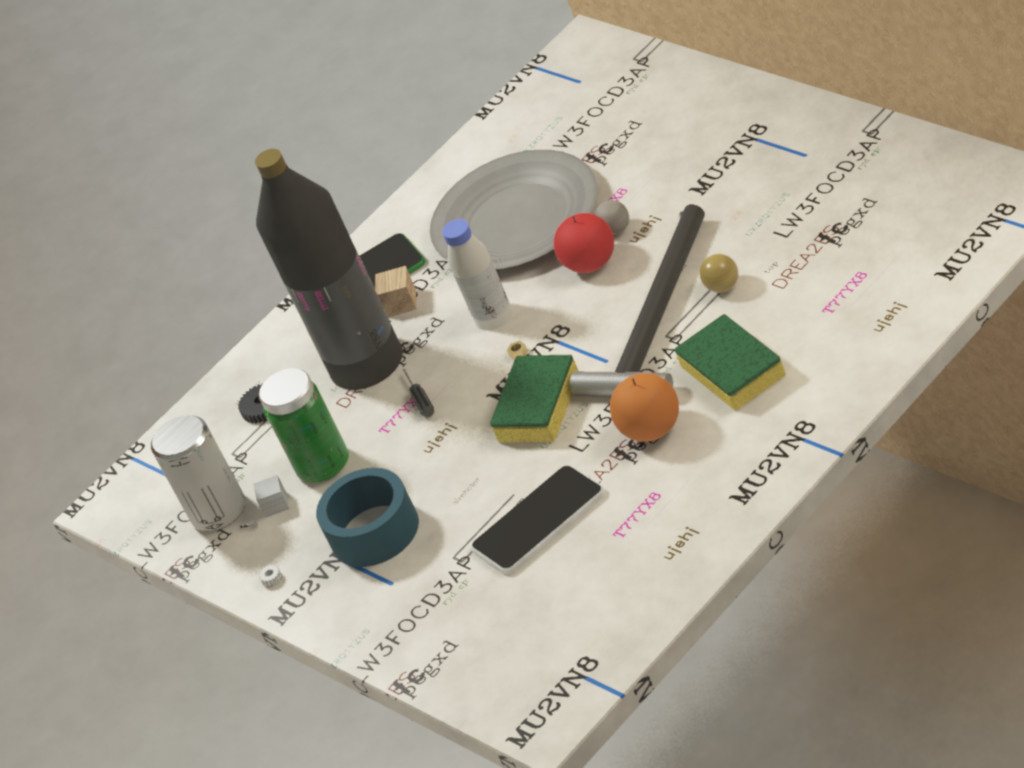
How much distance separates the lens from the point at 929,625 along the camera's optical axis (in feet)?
13.687

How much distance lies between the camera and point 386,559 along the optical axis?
3581 millimetres

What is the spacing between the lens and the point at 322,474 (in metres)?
3.690

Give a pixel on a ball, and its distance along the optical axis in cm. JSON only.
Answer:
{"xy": [614, 215], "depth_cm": 381.9}

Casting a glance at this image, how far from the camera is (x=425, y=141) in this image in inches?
204.85

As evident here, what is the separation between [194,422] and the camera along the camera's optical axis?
365.1 centimetres

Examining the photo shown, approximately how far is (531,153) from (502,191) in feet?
0.189

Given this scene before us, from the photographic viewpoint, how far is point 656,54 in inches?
160.01

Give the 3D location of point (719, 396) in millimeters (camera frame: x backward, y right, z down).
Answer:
(-3592, 220, 13)

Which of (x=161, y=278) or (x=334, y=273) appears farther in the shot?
(x=161, y=278)

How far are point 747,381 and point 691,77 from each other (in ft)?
1.886

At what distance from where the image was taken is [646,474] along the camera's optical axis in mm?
3551

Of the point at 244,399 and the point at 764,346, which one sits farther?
the point at 244,399

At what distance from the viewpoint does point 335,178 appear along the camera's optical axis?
205.06 inches

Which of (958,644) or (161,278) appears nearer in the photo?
(958,644)

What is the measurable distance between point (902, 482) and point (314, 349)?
892mm

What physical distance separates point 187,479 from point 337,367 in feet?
0.779

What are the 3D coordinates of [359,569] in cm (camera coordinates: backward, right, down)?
(-358.7, -16.1, 19.6)
